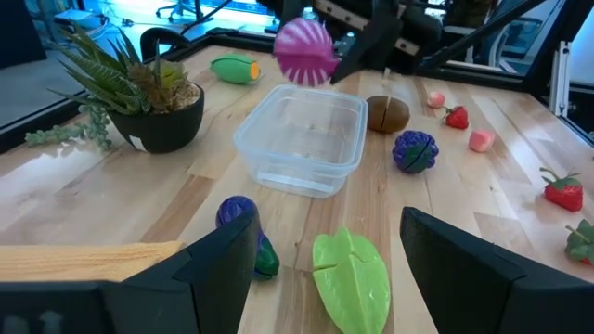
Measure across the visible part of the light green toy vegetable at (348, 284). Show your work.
Actual size ≈ 4.6 cm
Edges: (319, 293), (387, 272)
Apparent size = √((387 − 319)² + (293 − 272)²) = 71 px
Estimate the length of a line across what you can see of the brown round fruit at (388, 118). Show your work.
Actual size ≈ 4.9 cm
Edges: (388, 96), (388, 133)
Apparent size = 133 − 96 = 37 px
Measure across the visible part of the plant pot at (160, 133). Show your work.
Actual size ≈ 8.5 cm
Edges: (123, 136), (202, 113)
Apparent size = √((202 − 123)² + (136 − 113)²) = 82 px
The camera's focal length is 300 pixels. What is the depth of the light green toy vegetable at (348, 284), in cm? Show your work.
Distance from the camera = focal length × actual size / apparent size = 300 × 4.6 / 71 = 19.4 cm
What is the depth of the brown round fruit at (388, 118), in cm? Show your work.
Distance from the camera = focal length × actual size / apparent size = 300 × 4.9 / 37 = 39.7 cm
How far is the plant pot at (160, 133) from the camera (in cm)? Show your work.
Distance from the camera = focal length × actual size / apparent size = 300 × 8.5 / 82 = 31.1 cm
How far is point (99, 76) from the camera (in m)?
0.264
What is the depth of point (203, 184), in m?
0.307
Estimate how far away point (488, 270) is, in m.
0.063
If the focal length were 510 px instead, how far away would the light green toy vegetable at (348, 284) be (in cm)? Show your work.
Distance from the camera = focal length × actual size / apparent size = 510 × 4.6 / 71 = 33.0 cm
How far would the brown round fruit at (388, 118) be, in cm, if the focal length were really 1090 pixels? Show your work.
Distance from the camera = focal length × actual size / apparent size = 1090 × 4.9 / 37 = 144.4 cm
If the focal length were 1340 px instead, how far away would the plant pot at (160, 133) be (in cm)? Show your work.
Distance from the camera = focal length × actual size / apparent size = 1340 × 8.5 / 82 = 138.9 cm
